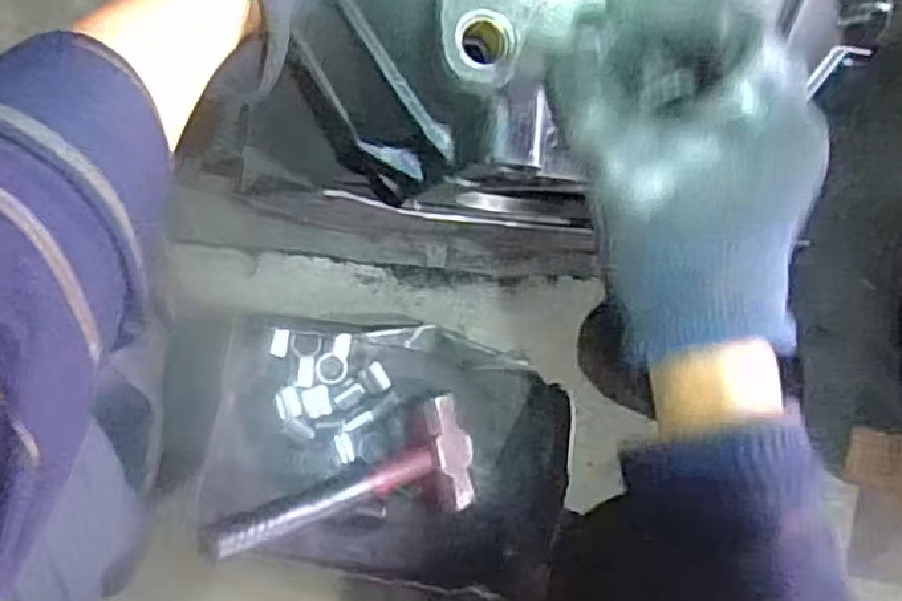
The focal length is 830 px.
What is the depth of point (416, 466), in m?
0.632
